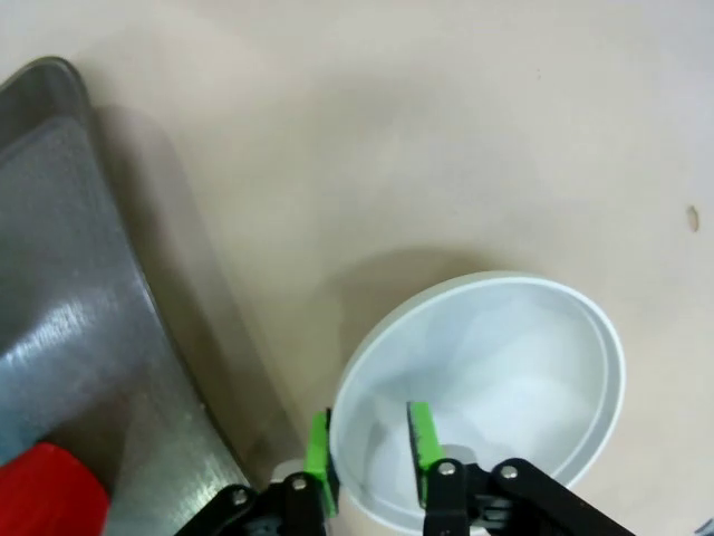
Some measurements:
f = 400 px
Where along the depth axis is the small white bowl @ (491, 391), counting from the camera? Roughly 15 cm.
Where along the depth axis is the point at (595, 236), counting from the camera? Roughly 18 cm.
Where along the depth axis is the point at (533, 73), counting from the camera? Roughly 15 cm.
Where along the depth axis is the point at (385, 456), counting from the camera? Roughly 14 cm.
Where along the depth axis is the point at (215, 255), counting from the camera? Roughly 15 cm.
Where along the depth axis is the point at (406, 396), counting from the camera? Roughly 15 cm.
